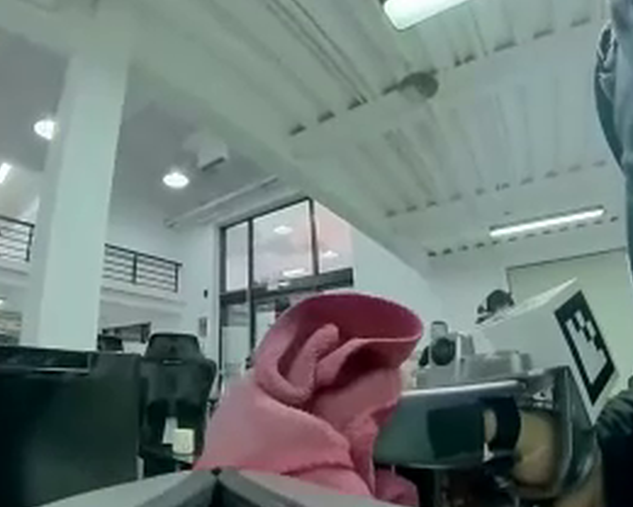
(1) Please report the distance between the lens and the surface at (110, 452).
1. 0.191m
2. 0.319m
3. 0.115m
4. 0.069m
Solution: 2. 0.319m
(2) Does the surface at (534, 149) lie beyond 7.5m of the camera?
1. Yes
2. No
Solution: 2. No
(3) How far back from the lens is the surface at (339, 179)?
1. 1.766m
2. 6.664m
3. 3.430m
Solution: 3. 3.430m
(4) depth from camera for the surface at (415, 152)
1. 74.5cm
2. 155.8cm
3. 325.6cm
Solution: 3. 325.6cm
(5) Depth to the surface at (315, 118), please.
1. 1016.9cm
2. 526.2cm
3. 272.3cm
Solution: 3. 272.3cm
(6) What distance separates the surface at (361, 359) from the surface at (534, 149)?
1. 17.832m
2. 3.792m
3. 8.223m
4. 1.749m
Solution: 2. 3.792m
